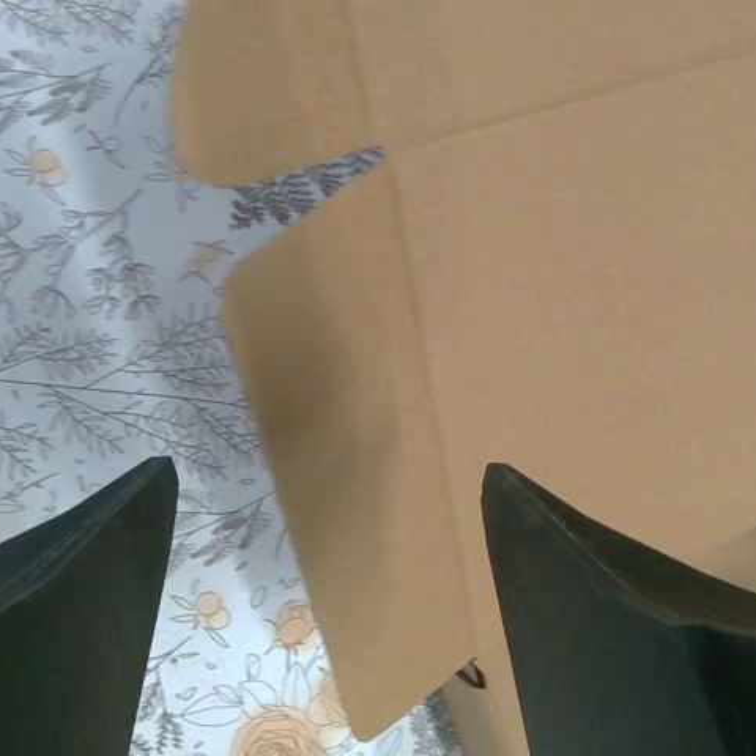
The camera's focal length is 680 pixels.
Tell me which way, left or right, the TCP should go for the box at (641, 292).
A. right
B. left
A
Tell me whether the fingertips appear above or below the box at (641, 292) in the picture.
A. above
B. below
B
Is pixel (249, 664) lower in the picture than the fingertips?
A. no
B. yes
B
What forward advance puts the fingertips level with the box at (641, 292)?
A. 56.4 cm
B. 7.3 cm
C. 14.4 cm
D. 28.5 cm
B
